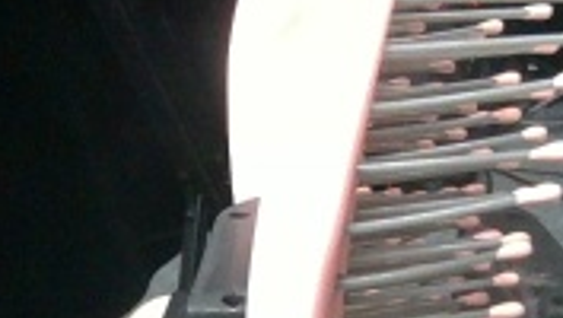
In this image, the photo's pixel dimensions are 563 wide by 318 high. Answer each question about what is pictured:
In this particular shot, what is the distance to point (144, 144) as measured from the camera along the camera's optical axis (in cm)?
152.4

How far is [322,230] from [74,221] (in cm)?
137.6

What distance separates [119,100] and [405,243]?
4.728 ft

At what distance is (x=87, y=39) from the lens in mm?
1406

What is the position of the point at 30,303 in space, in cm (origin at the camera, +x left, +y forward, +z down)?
(47.2, 129.3, 27.3)

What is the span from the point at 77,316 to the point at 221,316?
1.394 meters

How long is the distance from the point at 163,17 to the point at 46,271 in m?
0.542

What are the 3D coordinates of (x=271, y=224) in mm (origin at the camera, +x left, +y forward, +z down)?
(1, 71, 7)

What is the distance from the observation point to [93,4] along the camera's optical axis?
135.9 cm

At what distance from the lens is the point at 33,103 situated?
4.290ft

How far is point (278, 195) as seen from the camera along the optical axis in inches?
2.78

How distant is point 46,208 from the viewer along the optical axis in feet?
4.343

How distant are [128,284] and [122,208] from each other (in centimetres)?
16.7

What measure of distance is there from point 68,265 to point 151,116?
0.341 m

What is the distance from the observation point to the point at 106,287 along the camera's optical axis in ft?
4.713

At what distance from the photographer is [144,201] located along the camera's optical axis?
59.99 inches

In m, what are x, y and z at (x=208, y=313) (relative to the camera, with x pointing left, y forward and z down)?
(0.008, 0.076, 0.017)

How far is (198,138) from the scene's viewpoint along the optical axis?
4.783 feet
